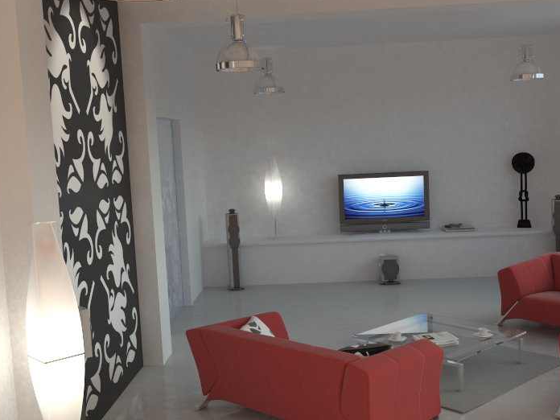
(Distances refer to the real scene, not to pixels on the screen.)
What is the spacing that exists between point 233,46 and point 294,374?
246 cm

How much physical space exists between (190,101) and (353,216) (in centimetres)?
298

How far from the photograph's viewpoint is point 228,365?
17.6ft

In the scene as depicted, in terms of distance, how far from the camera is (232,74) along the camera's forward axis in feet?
36.0

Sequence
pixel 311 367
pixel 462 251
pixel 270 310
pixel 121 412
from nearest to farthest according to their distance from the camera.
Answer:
1. pixel 311 367
2. pixel 121 412
3. pixel 270 310
4. pixel 462 251

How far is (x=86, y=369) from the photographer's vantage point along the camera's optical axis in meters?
5.41

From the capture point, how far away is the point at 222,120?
1104 cm

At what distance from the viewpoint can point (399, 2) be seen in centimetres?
654

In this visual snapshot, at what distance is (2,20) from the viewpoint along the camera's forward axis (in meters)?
3.96

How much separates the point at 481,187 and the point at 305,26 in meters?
4.03

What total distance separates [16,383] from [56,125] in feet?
5.97

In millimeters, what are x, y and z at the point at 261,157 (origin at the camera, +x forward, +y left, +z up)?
(11068, 280, 817)

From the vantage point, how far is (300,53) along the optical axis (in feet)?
35.7

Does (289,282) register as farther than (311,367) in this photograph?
Yes

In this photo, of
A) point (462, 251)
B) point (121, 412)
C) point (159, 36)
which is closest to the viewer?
point (121, 412)

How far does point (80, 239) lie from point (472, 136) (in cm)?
714

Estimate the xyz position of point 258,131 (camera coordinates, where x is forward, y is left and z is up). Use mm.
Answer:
(11031, 329, 1211)

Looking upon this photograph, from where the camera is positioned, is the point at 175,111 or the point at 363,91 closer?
the point at 175,111

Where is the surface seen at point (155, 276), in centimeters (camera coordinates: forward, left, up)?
(694, 121, -65)

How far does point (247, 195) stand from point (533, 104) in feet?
14.9

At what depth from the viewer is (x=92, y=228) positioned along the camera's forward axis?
5.70 m

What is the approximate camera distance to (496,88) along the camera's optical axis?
1075cm

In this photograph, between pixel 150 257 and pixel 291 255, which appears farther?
pixel 291 255
